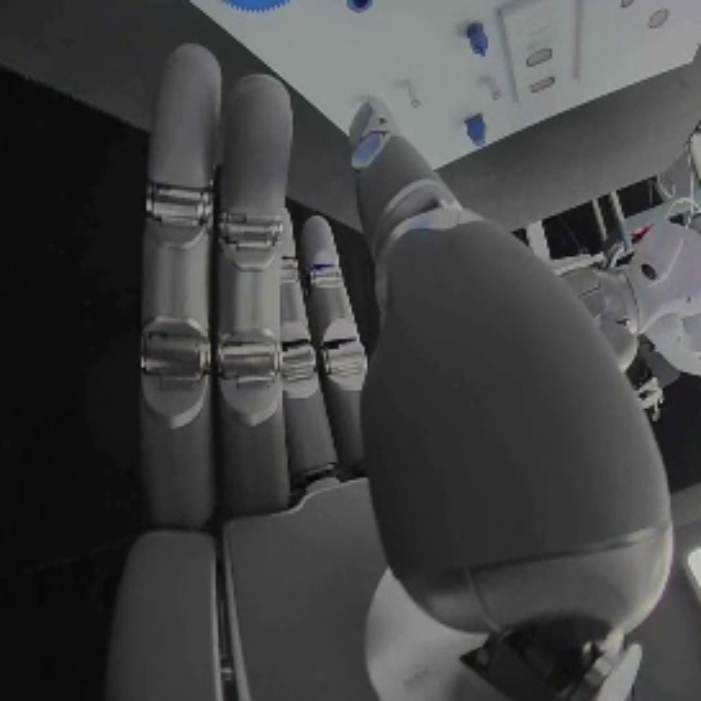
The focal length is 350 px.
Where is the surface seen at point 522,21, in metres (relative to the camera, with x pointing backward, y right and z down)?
(-0.176, 0.120, -0.186)

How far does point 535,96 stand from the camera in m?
0.258

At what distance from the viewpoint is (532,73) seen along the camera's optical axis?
0.745 ft

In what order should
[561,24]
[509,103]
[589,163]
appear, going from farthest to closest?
1. [589,163]
2. [509,103]
3. [561,24]

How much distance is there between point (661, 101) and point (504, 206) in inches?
11.83

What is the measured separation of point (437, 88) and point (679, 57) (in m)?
0.280

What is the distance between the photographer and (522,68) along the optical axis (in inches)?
8.69

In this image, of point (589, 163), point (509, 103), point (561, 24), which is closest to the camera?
point (561, 24)

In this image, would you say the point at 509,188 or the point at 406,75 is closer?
the point at 406,75

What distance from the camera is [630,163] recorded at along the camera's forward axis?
1.422ft

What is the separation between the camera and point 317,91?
0.236 m

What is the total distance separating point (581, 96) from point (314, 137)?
11.26 inches

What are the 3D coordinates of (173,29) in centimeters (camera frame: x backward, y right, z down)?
(-16.5, -12.1, -15.5)

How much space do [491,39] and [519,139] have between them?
179 millimetres

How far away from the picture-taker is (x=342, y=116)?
271 mm

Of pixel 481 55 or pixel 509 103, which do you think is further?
pixel 509 103

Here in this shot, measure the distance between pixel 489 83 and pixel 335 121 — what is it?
14.3 cm

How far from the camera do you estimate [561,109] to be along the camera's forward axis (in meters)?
0.285

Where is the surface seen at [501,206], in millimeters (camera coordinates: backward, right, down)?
(-538, 264, -198)

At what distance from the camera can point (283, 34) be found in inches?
7.21

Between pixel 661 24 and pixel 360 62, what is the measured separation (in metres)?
0.273

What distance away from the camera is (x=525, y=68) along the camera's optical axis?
0.221 meters
